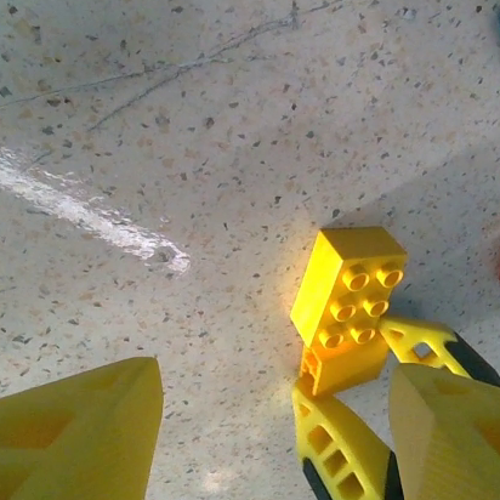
* **the six-stud brick at (353,291) left or right of hand:** right
* **axial distance tip to the six-stud brick at (353,291):** 86 mm
